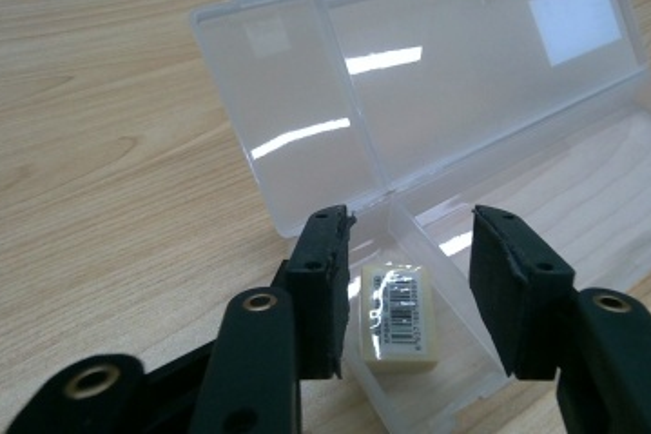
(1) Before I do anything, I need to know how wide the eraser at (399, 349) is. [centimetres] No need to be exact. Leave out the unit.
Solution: 2
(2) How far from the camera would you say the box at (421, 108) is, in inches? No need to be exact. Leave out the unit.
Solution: 6
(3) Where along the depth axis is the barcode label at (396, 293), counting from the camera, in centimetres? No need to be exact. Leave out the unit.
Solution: 13
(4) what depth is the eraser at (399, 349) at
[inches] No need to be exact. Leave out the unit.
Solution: 5
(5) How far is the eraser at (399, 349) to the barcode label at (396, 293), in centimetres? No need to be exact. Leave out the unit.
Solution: 2
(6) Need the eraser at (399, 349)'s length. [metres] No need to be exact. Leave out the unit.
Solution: 0.03
